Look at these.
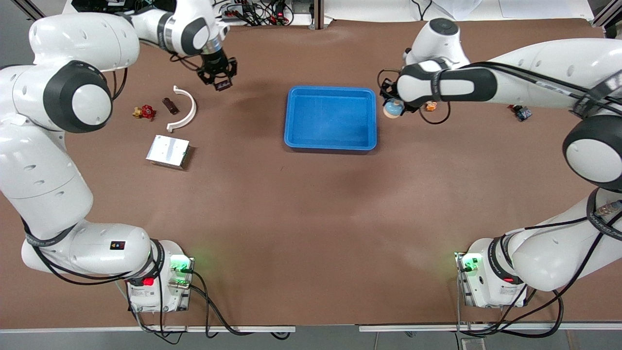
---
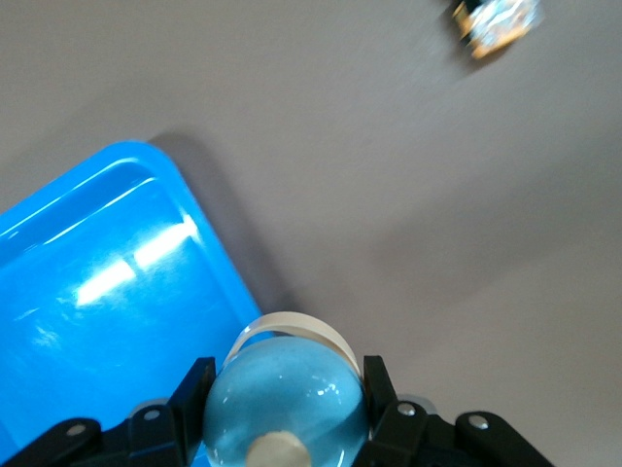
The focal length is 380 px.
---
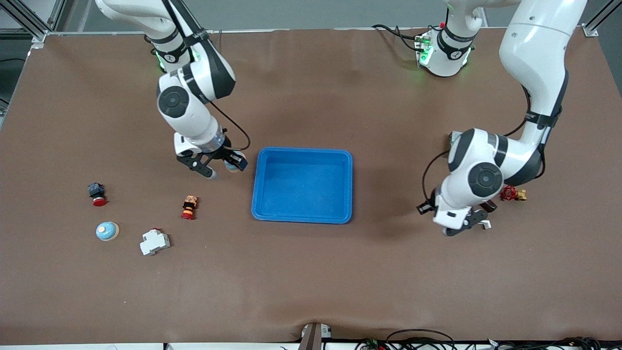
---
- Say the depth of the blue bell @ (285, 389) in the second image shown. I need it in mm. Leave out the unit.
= 123
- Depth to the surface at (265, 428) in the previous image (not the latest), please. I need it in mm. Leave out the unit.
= 119
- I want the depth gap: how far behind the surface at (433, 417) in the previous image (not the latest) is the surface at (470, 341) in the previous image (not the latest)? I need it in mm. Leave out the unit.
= 159
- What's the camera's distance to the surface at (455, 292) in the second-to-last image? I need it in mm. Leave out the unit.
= 269
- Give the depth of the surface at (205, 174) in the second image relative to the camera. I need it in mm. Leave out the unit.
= 274
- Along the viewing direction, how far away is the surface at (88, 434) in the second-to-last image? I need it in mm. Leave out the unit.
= 102
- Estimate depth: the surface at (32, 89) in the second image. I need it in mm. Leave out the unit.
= 276
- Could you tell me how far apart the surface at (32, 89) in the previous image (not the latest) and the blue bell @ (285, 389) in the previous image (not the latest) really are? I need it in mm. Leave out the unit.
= 297
